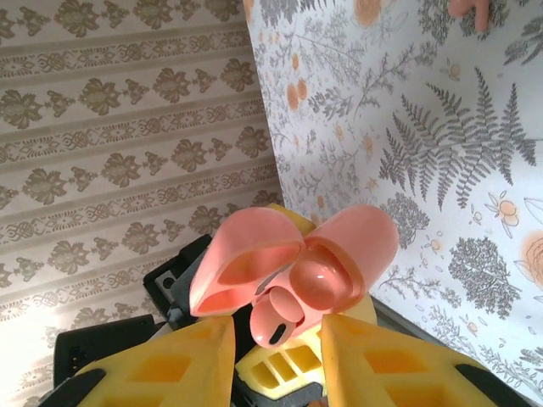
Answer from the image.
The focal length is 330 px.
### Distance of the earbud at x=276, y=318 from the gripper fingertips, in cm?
The earbud at x=276, y=318 is 1.1 centimetres away.

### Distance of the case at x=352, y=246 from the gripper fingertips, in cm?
The case at x=352, y=246 is 3.4 centimetres away.

